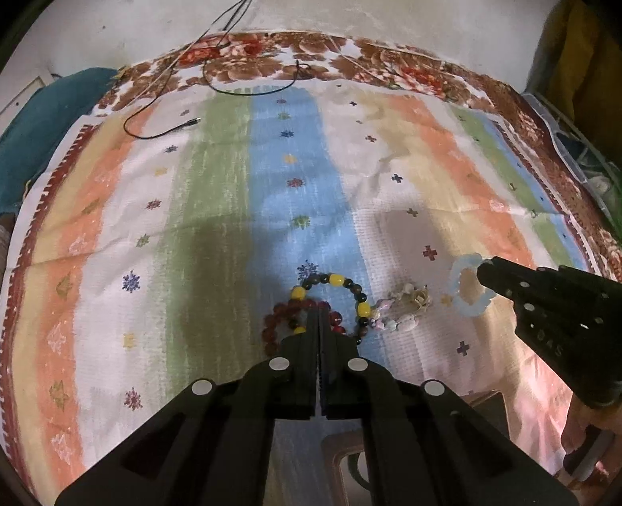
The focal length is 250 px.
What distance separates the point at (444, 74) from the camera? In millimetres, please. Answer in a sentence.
The point at (444, 74) has a depth from the camera of 576 mm.
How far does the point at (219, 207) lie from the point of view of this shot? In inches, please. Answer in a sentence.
Measured from the camera, the point at (219, 207) is 10.4 in away.
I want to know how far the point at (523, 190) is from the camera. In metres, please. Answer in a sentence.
The camera sees the point at (523, 190) at a depth of 0.379 m.
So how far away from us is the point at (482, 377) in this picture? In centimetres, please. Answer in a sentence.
Looking through the camera, the point at (482, 377) is about 18.6 cm away.
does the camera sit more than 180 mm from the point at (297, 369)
No.
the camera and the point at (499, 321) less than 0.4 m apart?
Yes.
